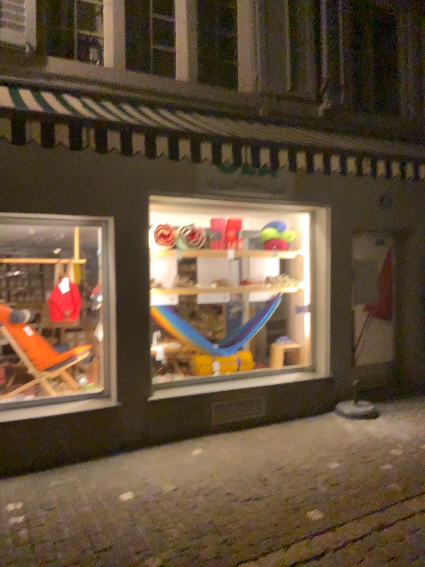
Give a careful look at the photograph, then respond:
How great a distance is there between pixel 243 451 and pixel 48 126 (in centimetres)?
318

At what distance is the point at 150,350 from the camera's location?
465cm

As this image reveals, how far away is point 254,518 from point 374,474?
119 cm

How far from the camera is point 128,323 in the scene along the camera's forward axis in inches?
187

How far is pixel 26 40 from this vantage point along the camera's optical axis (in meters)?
4.06

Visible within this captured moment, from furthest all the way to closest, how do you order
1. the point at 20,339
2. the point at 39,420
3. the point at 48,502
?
the point at 20,339 > the point at 39,420 > the point at 48,502

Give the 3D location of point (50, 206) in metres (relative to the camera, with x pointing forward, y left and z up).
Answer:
(4.27, 1.44, 0.64)

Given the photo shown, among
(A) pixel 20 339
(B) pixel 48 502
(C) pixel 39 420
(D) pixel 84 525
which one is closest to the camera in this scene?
(D) pixel 84 525

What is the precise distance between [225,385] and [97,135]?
291 cm

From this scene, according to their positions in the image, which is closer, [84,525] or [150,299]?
[84,525]

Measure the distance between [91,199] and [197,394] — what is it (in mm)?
2178

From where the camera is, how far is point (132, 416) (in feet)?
15.0

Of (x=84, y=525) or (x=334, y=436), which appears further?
(x=334, y=436)

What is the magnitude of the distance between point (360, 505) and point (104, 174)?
3.48 meters

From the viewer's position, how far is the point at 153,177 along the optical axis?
183 inches

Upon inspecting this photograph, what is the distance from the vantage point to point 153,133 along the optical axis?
132 inches

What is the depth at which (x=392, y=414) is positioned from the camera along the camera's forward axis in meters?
4.95

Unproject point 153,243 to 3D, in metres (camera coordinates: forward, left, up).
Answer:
(4.60, 0.57, 0.32)

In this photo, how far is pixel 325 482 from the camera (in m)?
3.78

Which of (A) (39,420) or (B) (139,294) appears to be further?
(B) (139,294)

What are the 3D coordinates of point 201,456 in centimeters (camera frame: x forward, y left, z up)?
(429, 9, -161)

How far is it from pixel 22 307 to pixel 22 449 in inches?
49.4

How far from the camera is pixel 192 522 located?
324cm
